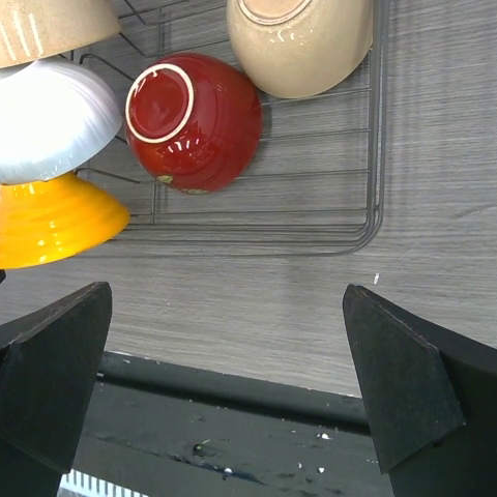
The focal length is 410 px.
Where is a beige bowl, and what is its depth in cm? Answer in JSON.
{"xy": [298, 47], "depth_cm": 26.5}
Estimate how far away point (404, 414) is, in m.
0.098
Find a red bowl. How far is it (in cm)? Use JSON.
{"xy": [193, 108], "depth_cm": 28.4}
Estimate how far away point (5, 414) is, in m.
0.082
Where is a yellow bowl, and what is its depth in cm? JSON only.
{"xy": [40, 222], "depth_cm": 28.7}
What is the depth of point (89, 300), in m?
0.127
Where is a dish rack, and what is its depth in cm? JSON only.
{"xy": [308, 197], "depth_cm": 33.6}
